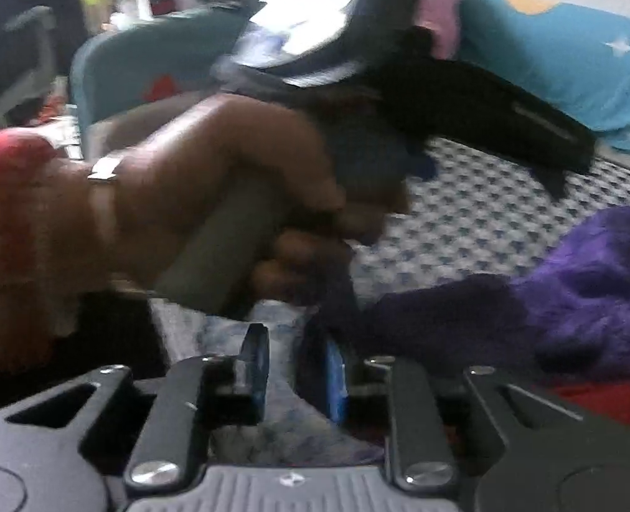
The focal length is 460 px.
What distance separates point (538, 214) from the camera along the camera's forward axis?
41.1 cm

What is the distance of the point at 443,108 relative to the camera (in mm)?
185

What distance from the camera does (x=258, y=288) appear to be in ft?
0.584

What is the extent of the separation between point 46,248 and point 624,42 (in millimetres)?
654

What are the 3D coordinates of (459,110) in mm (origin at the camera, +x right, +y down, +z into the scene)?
(63, -61, 185)

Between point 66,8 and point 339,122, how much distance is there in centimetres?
130.1

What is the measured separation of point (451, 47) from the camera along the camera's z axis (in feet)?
2.016

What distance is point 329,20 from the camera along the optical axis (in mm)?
156

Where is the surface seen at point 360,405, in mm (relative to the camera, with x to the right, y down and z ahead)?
(10, 31, 91)

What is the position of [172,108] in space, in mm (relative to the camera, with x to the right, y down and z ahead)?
(-207, -213, 626)

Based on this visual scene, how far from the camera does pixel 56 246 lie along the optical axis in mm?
174

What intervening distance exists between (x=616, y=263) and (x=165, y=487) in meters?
0.270

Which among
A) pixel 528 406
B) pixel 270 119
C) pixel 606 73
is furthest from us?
pixel 606 73

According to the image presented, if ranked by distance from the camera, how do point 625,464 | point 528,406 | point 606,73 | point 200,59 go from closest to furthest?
point 625,464
point 528,406
point 606,73
point 200,59

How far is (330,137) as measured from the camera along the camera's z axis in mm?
188

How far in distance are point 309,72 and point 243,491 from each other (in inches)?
5.85

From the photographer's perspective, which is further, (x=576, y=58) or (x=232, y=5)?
(x=232, y=5)

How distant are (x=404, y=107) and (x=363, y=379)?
13.1 centimetres

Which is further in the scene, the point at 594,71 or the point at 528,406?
the point at 594,71

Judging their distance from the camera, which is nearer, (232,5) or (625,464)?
(625,464)

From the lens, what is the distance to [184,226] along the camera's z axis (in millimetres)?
175

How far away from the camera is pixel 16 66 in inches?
37.37
